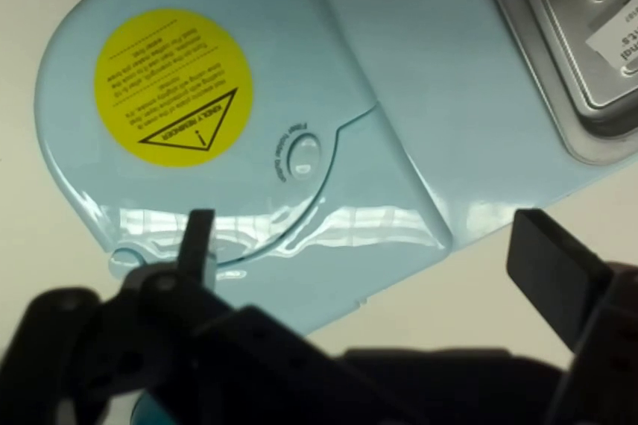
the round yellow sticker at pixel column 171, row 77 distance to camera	218 millimetres
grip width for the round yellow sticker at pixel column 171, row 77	64 millimetres
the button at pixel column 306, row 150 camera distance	224 millimetres
